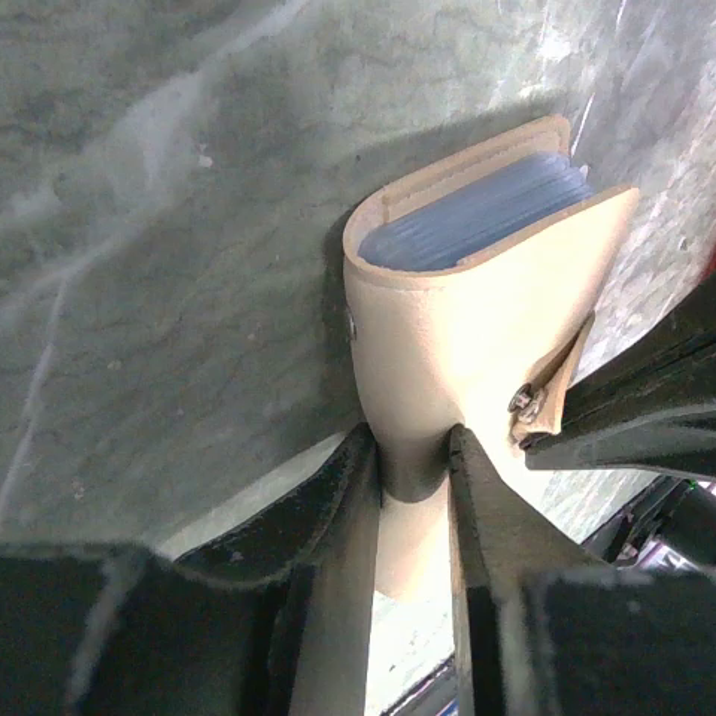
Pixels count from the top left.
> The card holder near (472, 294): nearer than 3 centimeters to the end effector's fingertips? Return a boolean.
False
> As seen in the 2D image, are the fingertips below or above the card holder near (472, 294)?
Below
